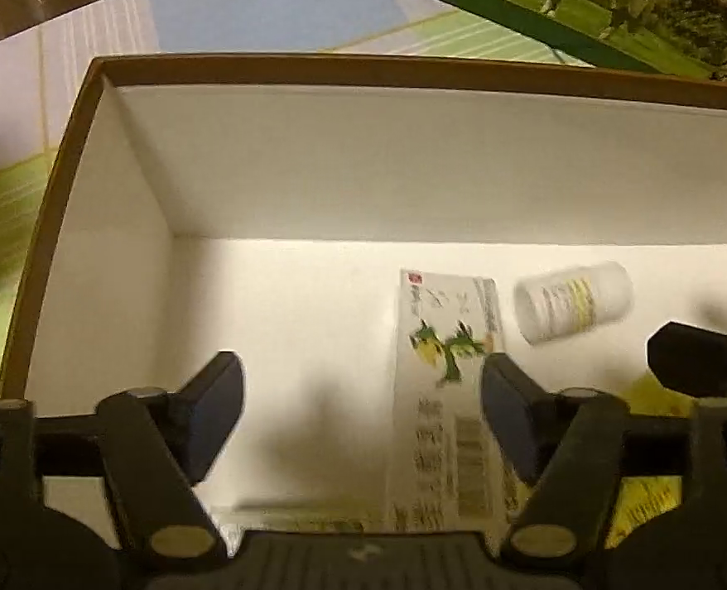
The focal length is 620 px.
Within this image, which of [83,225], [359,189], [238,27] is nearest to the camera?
[83,225]

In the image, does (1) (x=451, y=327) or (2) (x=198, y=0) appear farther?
(2) (x=198, y=0)

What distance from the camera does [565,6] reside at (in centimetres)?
31.4

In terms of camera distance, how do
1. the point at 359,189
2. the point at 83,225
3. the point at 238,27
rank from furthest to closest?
the point at 238,27 > the point at 359,189 > the point at 83,225

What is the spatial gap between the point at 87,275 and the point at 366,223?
0.422 ft

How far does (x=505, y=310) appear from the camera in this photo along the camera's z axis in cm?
27.9

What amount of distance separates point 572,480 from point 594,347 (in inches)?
8.35

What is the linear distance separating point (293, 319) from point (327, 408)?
0.043 m

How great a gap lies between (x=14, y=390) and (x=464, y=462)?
0.568 ft

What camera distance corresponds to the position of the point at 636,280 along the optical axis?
11.19 inches

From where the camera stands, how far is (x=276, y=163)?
0.756 feet

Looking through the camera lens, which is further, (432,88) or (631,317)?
(631,317)

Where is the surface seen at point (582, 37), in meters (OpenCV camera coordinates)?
(0.131, -0.150, 0.327)

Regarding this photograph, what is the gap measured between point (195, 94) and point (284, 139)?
0.038 m

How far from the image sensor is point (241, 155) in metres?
0.226

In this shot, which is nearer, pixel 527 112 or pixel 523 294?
pixel 527 112

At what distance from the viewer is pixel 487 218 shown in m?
0.268

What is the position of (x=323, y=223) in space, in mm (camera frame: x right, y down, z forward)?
(-18, -32, 273)

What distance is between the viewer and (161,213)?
0.262m

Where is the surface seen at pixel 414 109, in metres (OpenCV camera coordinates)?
(0.017, -0.062, 0.200)

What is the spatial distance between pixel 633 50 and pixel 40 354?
334mm

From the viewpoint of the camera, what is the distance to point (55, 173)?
0.166 meters

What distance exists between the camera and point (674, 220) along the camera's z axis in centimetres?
26.8
